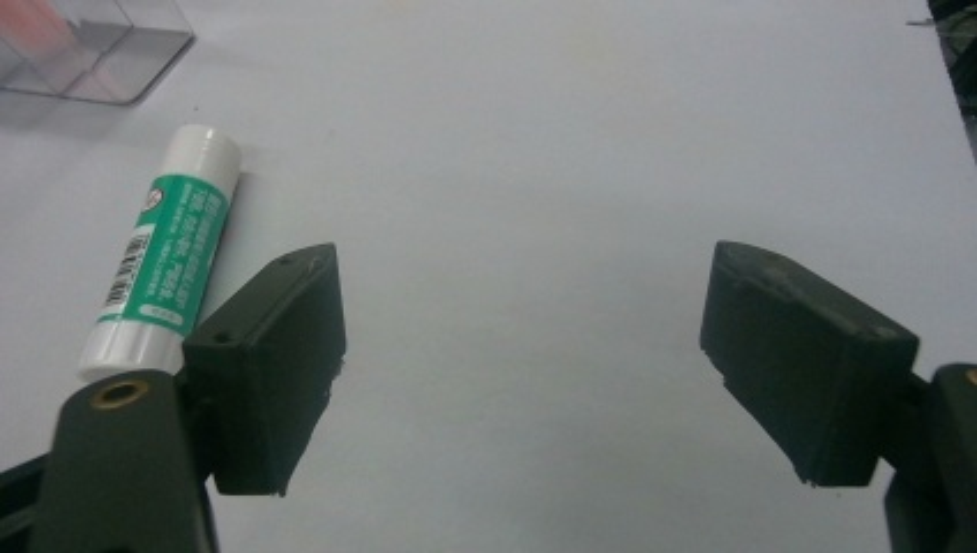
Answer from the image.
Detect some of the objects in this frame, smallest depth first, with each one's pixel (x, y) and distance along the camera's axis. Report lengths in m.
green glue stick: [155, 293]; 0.152 m
clear plastic holder: [104, 51]; 0.226 m

